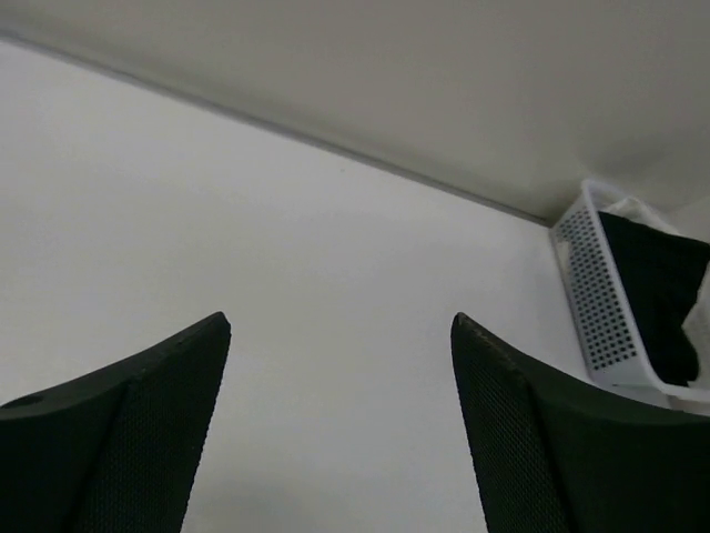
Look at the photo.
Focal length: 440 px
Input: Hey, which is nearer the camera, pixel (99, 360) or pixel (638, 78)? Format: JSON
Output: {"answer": "pixel (99, 360)"}
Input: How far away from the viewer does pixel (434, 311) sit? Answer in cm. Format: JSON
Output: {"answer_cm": 55.0}
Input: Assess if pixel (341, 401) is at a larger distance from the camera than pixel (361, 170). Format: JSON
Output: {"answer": false}
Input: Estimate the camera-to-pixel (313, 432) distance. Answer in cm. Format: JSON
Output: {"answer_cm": 40.8}
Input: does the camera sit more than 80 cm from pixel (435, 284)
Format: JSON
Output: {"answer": false}
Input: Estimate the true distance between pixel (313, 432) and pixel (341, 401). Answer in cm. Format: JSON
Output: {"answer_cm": 4.3}
